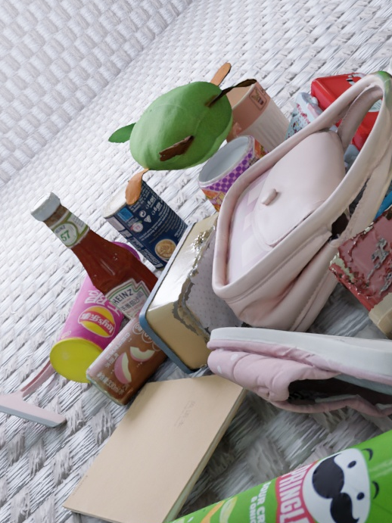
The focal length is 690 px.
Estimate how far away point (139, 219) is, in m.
0.911
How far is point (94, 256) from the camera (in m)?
0.760
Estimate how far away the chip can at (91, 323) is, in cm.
91.2
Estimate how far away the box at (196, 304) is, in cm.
70.4
